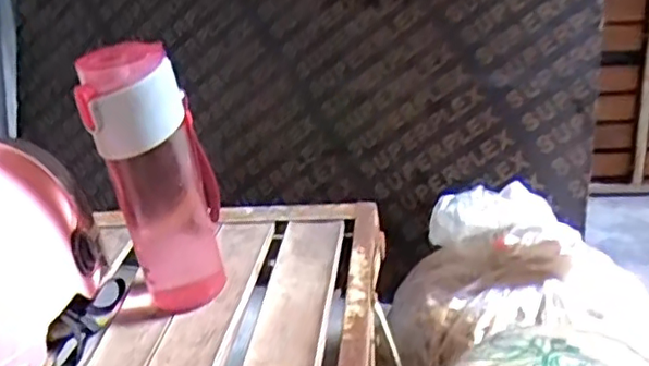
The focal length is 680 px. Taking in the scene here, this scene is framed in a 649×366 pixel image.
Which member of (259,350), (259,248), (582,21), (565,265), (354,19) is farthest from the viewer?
(354,19)

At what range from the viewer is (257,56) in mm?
1343

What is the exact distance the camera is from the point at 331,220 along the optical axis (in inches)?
28.14

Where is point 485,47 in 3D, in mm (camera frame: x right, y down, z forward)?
(276, -233, 1167)

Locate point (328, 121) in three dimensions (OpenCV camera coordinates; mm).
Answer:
(7, -119, 1313)

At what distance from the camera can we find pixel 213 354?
52.2 centimetres

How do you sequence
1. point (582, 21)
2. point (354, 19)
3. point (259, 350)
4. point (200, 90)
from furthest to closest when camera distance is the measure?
point (200, 90) → point (354, 19) → point (582, 21) → point (259, 350)

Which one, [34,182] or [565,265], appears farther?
[565,265]

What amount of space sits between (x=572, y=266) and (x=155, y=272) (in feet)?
2.15

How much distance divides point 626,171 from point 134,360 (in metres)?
1.53

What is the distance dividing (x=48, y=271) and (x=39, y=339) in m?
0.05

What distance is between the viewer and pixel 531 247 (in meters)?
0.99

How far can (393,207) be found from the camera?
4.196ft

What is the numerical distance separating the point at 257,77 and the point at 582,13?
0.61m

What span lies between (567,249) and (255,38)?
2.326ft

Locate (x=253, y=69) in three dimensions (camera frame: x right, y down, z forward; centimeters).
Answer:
(-14.2, -22.7, 135.4)

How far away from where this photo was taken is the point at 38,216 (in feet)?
1.71

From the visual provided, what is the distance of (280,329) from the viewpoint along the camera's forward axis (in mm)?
557

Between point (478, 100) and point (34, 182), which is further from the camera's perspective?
point (478, 100)

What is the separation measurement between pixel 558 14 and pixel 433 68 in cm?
22.9

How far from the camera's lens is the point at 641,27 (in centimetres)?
163.3

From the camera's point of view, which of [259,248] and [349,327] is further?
[259,248]

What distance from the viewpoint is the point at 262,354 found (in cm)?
52.6
